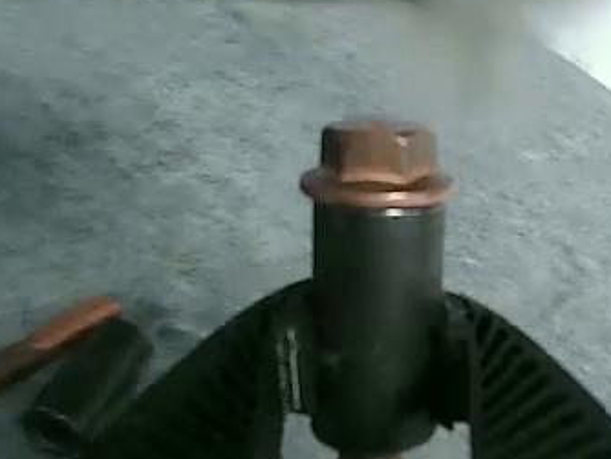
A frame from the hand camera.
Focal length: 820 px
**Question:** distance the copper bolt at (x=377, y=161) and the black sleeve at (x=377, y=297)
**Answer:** 19 millimeters

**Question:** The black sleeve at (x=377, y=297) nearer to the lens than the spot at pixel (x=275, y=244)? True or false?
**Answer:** true

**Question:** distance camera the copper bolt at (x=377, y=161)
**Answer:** 115 millimeters

